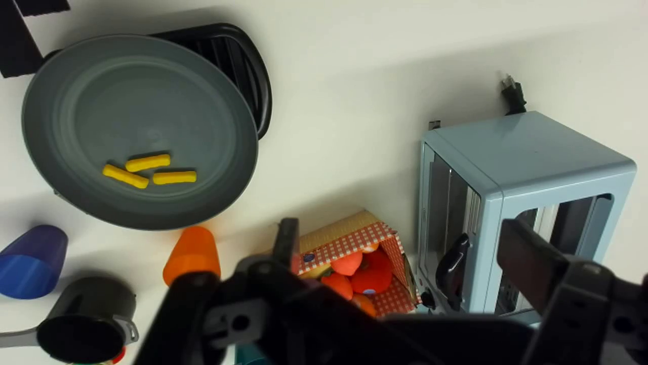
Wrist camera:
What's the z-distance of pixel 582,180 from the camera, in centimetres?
Its depth is about 40.8cm.
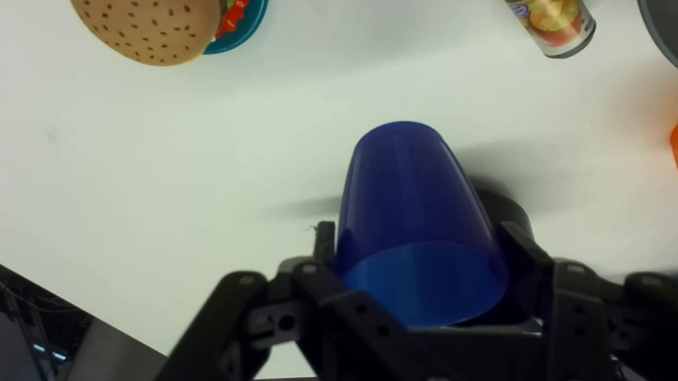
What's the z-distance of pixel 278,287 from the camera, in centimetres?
Its depth is about 12.0cm.
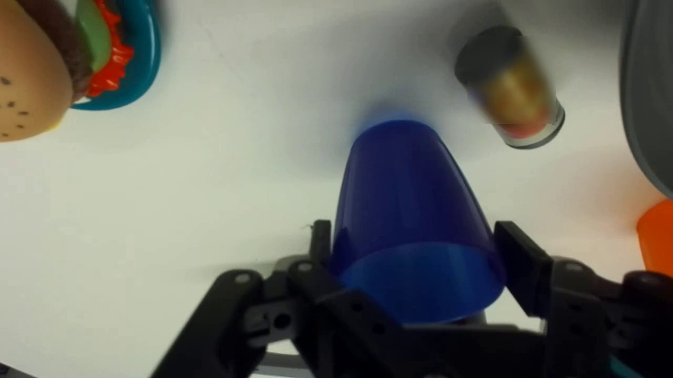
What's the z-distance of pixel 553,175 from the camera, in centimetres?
Its depth is about 22.3cm.
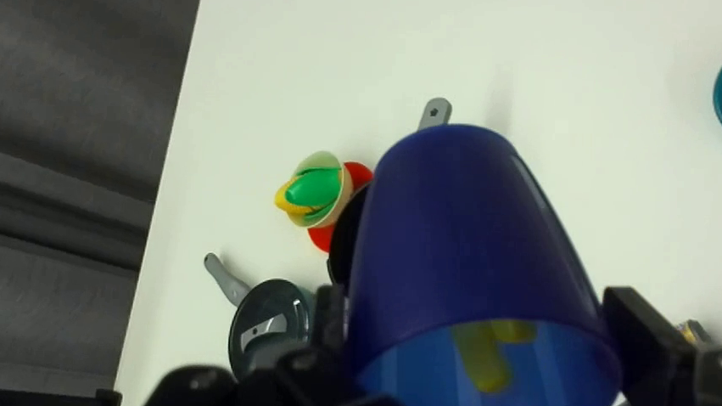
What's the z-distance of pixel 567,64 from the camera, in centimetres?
Its depth is about 54.9cm.
